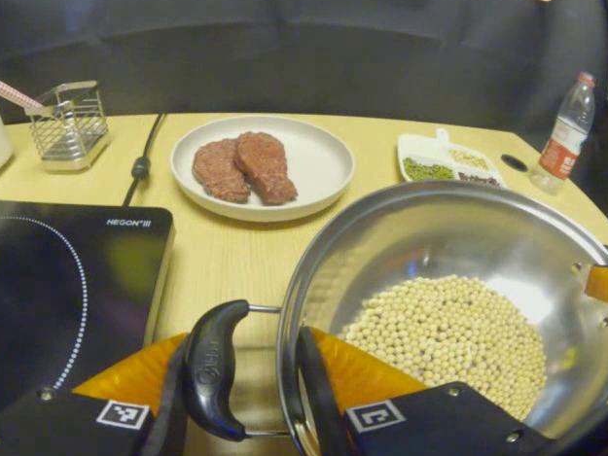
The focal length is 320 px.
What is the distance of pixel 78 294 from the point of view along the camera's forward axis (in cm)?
14.4

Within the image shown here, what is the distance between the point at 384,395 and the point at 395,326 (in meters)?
0.130

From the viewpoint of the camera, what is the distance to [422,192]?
23.1 centimetres

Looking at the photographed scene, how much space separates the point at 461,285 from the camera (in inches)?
9.63

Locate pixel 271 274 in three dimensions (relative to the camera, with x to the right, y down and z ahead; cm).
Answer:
(-2.6, 4.5, 25.8)

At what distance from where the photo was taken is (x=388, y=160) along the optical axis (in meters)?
0.418

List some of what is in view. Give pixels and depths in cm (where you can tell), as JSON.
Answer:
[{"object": "wire holder", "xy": [69, 121]}, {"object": "black induction cooktop", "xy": [10, 297], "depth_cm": 12.5}, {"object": "steel pot", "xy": [458, 247], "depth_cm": 25.0}]

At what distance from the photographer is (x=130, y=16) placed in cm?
33.4

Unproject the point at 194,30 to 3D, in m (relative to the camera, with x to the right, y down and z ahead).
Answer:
(-0.169, -0.364, 0.386)

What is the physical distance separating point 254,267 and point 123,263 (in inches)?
4.58

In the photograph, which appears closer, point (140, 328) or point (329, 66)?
point (140, 328)

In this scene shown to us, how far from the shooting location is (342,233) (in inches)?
7.61

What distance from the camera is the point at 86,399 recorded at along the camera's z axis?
6.6 centimetres

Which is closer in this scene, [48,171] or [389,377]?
[389,377]

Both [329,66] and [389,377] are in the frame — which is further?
[329,66]

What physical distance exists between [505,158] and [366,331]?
1.580 ft

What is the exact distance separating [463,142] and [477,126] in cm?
16.4

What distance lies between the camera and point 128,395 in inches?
3.04
